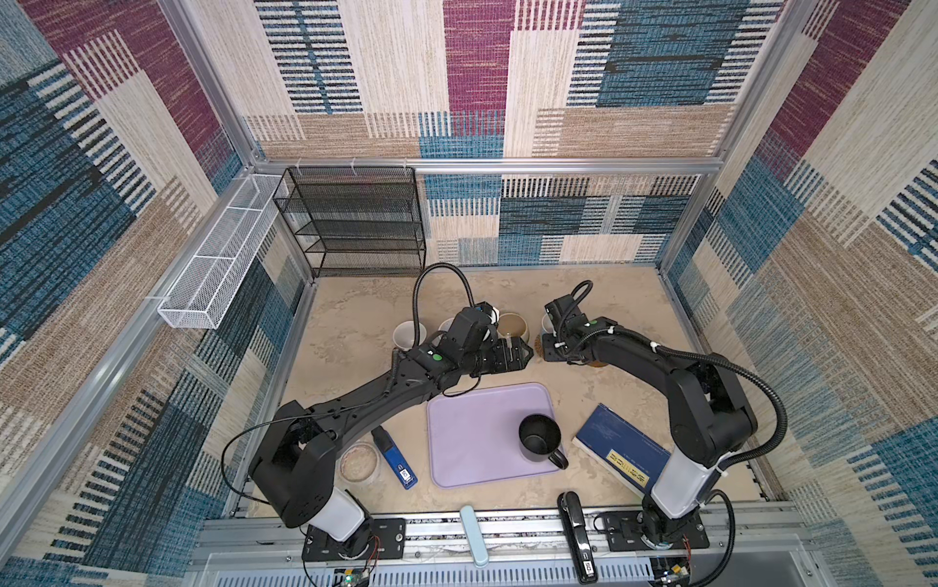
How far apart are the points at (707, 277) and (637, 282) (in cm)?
19.3
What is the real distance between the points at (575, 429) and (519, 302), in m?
0.42
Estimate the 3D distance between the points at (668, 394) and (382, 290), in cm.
88.7
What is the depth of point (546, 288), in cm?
118.5
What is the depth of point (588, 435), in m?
0.87
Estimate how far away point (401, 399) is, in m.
0.54
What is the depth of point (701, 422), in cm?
48.2
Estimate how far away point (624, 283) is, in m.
1.19
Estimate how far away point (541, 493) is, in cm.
80.6
